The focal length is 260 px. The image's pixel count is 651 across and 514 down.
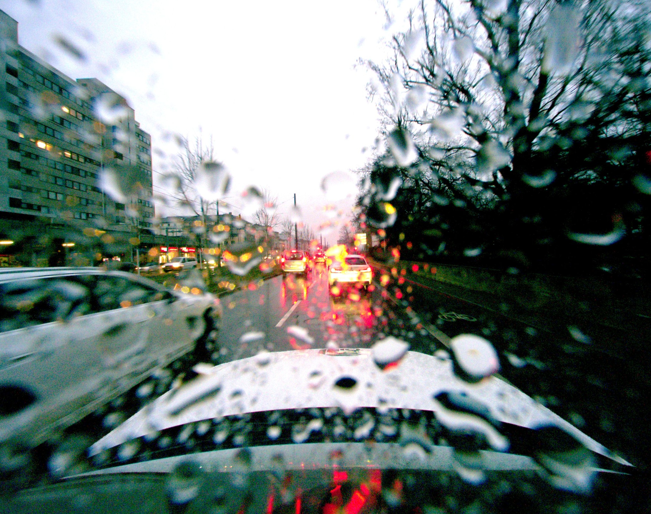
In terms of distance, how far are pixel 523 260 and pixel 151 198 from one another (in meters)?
82.8

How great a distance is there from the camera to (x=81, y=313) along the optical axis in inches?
90.9

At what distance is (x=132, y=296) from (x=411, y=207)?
2307cm

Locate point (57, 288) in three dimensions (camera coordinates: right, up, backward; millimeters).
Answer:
(-2205, -255, -2221)

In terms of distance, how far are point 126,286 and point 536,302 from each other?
778 cm

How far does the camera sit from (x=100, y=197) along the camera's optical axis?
2180 inches

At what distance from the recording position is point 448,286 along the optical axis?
1086cm

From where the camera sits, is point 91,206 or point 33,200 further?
point 91,206

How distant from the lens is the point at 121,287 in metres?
2.77

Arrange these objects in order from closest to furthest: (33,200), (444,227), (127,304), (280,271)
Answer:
(127,304)
(444,227)
(280,271)
(33,200)

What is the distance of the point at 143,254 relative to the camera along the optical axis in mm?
58551

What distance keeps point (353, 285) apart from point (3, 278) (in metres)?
8.82

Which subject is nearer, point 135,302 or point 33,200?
point 135,302

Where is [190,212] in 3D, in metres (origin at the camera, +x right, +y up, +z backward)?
(-5.93, 1.94, -11.54)

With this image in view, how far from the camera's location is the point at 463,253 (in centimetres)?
1195

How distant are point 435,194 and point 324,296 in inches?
389

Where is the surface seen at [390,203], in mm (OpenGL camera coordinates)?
(6158, 4958, -23594)

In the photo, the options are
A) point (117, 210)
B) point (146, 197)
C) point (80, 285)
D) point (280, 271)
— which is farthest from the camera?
point (146, 197)

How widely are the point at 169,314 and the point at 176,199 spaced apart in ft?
31.8

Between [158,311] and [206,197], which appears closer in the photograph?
[158,311]

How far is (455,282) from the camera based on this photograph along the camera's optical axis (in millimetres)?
10057

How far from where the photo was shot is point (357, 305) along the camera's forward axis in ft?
32.5

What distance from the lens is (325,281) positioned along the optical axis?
32.9ft
